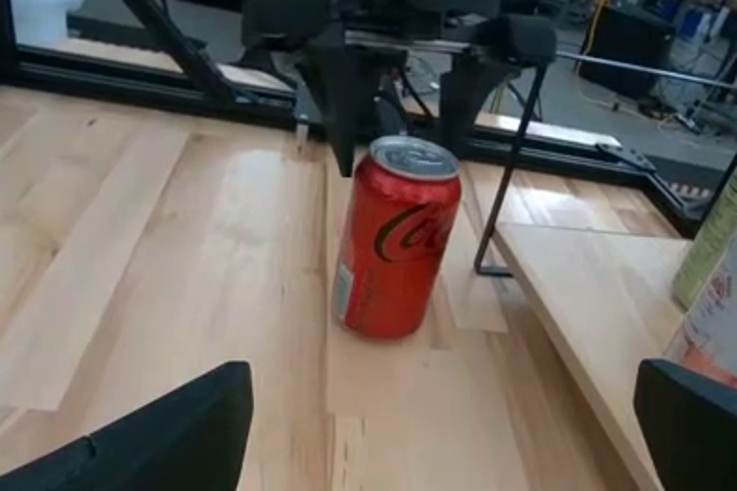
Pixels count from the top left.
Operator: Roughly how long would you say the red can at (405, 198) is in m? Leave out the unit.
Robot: 0.130
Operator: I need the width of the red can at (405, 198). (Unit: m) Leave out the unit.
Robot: 0.062
